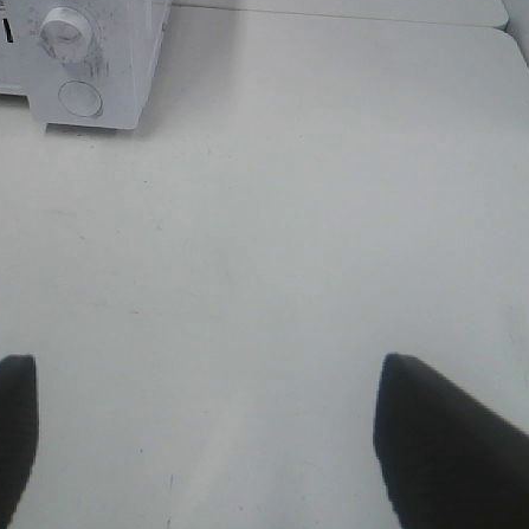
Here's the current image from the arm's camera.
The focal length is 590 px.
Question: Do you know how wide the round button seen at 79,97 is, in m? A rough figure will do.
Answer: That'd be about 0.04 m.

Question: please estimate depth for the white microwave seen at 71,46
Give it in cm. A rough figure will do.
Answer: It's 44 cm away.

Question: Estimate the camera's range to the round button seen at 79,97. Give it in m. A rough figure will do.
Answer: 0.50 m.

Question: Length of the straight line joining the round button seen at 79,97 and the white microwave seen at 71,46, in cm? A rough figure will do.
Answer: Somewhere around 6 cm.

